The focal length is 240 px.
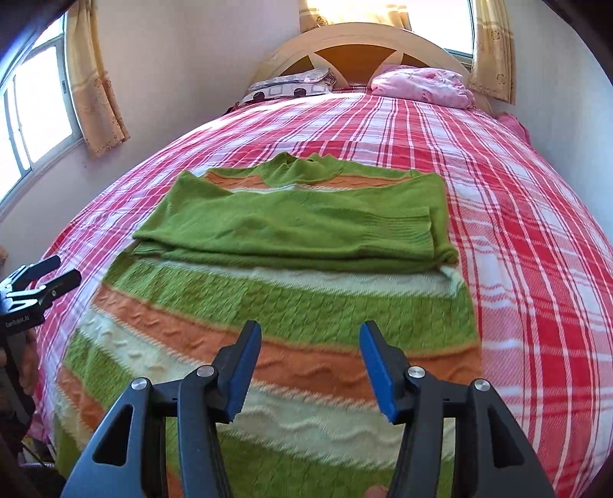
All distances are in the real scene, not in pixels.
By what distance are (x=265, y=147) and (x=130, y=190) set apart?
39.4 cm

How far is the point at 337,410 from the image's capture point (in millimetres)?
112

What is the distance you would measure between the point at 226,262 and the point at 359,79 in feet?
5.523

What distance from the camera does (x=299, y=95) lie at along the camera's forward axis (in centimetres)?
114.5

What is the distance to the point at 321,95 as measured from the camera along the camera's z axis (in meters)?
1.036

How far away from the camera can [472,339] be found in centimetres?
12.2

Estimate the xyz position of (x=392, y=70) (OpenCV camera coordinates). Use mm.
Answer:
(515, -1183, 998)

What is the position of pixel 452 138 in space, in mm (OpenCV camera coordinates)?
(352, -304, 429)

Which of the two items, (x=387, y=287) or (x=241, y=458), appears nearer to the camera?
(x=241, y=458)

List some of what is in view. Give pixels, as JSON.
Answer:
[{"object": "red plaid bed", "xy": [536, 249]}]

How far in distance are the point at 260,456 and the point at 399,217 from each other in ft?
0.736

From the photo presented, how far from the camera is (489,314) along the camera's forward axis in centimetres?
13.8

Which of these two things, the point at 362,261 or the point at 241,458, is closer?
the point at 241,458

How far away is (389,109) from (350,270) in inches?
30.62

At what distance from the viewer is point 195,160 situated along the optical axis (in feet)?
1.618

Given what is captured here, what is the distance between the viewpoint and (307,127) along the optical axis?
1.813 feet

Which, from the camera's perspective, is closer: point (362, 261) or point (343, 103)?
point (362, 261)

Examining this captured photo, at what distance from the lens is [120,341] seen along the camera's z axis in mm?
159
